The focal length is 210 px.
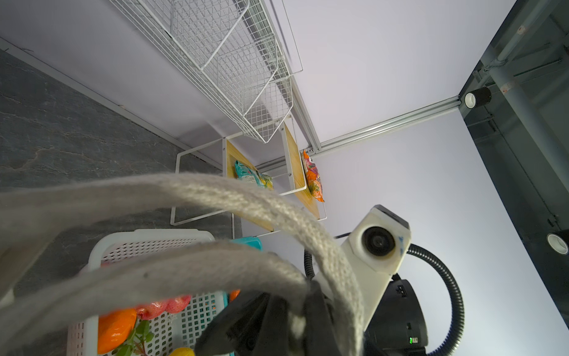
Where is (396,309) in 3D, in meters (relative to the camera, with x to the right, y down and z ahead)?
(0.108, 0.119, 0.197)

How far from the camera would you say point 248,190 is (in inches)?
2.85

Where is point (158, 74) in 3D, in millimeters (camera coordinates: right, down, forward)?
(-280, -215, 472)

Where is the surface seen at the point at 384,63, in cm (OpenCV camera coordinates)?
(26.3, -28.0, 53.7)

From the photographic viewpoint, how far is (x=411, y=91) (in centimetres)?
67.8

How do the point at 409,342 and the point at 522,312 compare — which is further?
the point at 522,312

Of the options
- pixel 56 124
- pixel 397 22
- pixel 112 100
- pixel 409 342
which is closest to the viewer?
pixel 409 342

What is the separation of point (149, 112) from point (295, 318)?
24.98 inches

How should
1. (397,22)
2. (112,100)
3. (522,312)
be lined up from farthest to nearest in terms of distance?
(522,312) → (112,100) → (397,22)

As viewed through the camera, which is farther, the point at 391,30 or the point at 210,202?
the point at 391,30

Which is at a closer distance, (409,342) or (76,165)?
(409,342)

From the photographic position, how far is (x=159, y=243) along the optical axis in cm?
39.8

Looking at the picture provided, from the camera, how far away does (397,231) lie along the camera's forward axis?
133 mm

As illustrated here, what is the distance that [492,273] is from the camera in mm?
654

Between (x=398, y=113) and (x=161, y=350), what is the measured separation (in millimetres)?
962

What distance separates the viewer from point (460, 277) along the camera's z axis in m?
0.679

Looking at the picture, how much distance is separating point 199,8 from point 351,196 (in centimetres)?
71.9

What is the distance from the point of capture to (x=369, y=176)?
82.8 cm

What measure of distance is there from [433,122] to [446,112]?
0.055 m

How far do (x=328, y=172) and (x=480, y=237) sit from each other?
1.833ft

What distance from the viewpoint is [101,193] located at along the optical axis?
0.069m

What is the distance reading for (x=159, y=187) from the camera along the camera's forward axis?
69 mm

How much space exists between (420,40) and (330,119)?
0.310 m
